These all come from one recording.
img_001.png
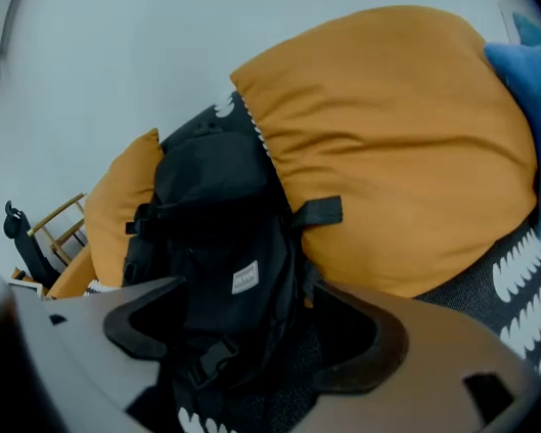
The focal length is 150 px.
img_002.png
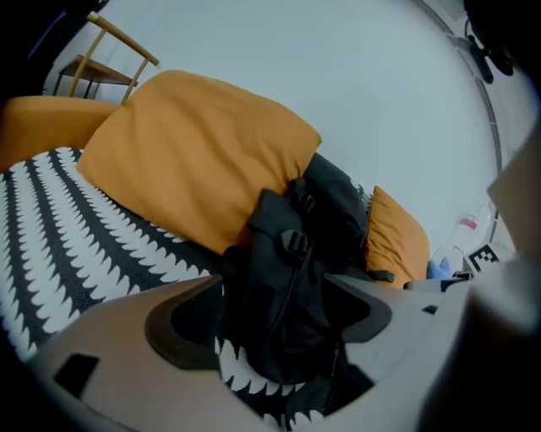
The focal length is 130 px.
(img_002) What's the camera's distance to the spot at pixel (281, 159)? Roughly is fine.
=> 23 centimeters.
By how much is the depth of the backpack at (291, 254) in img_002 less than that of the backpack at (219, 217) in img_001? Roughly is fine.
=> 8 centimeters.
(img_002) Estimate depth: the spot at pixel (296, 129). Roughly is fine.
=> 24 centimeters.
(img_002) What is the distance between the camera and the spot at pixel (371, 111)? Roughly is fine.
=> 33 centimeters.
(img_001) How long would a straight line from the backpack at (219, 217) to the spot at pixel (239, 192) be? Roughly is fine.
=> 5 centimeters.
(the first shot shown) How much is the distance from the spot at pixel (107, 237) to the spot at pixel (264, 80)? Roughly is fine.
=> 52 centimeters.
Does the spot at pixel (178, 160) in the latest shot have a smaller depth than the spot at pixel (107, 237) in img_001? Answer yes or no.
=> Yes.
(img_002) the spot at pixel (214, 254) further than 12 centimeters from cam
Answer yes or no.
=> Yes.
